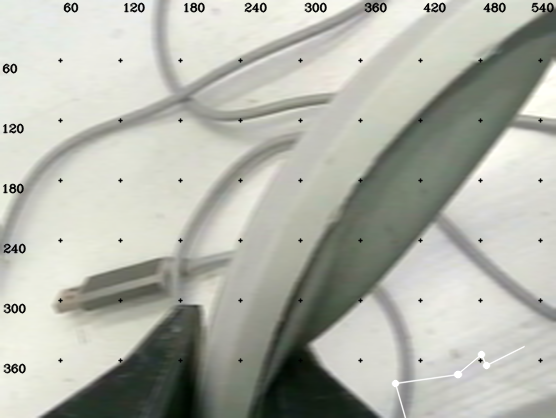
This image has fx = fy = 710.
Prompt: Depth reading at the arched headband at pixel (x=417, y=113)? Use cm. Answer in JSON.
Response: {"value_cm": 9.3}

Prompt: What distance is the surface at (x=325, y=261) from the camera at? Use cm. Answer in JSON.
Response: {"value_cm": 9.8}

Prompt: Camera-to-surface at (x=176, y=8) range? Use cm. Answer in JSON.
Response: {"value_cm": 28.2}

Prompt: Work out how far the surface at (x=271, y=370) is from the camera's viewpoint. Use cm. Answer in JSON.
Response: {"value_cm": 9.7}

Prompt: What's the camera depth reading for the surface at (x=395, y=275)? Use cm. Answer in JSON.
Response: {"value_cm": 26.2}

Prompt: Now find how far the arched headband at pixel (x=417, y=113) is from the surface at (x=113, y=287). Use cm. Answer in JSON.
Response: {"value_cm": 20.0}

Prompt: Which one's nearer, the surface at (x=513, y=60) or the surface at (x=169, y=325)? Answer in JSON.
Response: {"value": "surface at (x=513, y=60)"}

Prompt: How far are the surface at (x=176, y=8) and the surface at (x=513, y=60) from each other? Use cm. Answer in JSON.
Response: {"value_cm": 20.8}

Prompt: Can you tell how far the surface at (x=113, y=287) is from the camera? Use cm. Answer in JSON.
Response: {"value_cm": 27.0}

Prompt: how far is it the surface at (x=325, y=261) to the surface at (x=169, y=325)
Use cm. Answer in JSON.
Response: {"value_cm": 4.4}

